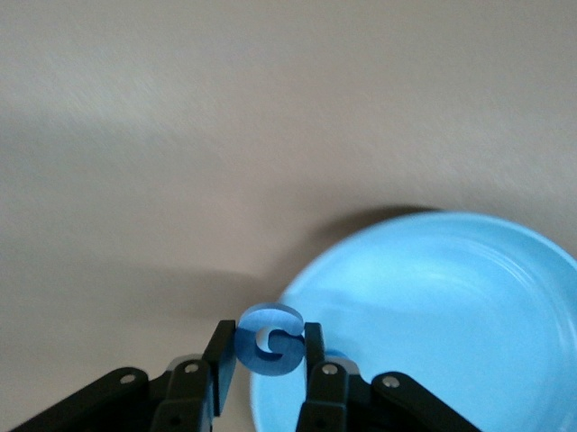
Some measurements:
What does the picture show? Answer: A black gripper holds a small, curved blue object at the edge of a light blue plate on a plain, pale surface.
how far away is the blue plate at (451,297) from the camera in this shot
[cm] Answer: 19.8 cm.
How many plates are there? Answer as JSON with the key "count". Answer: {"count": 1}
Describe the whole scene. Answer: A black two-fingered gripper reaches in from the bottom edge, holding a small, curved blue object between its fingertips. A light blue plate sits at the lower right, partly cut off by the frame. The rest of the view is a plain, greyish-beige surface with soft shadows.
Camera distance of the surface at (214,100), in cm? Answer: 18.6 cm.
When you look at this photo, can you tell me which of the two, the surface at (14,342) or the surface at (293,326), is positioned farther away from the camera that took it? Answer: The surface at (14,342).
